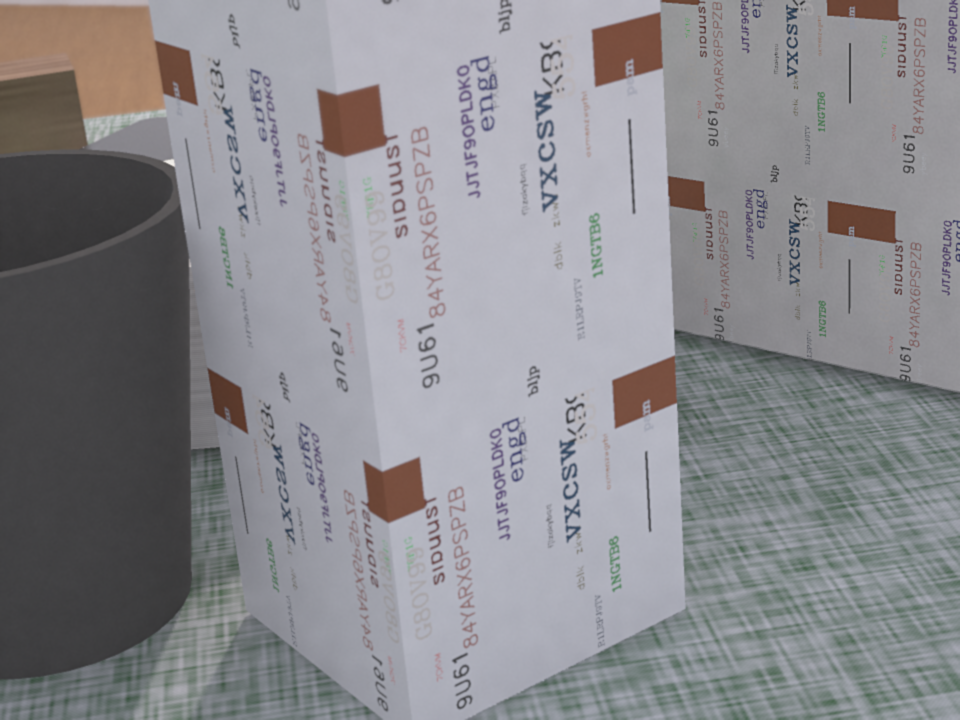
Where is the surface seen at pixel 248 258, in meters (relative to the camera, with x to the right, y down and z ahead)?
(-0.041, -0.018, 0.304)

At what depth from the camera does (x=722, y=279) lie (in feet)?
1.484

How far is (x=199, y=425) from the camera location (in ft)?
1.390

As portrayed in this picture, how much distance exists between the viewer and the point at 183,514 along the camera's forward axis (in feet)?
1.161

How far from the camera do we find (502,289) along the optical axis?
0.954 ft

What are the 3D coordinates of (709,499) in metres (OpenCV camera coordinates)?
(0.052, 0.031, 0.385)

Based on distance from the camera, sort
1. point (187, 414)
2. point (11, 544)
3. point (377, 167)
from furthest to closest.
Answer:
point (187, 414)
point (11, 544)
point (377, 167)

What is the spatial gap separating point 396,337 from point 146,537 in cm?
8.9

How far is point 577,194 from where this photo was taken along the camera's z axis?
0.295 metres

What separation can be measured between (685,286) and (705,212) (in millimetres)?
23

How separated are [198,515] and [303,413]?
103mm

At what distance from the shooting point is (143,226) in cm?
31.6

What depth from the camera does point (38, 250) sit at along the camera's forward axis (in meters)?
0.374

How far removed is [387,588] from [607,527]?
48 mm

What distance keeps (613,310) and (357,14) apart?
78 mm

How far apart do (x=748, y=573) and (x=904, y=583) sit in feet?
0.103

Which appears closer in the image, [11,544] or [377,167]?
[377,167]

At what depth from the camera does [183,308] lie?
0.337m

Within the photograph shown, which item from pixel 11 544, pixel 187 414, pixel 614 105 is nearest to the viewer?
pixel 614 105

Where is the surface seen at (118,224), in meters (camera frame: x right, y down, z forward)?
(-0.078, -0.029, 0.366)

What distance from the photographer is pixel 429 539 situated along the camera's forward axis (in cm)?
29.7

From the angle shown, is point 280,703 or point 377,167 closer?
point 377,167
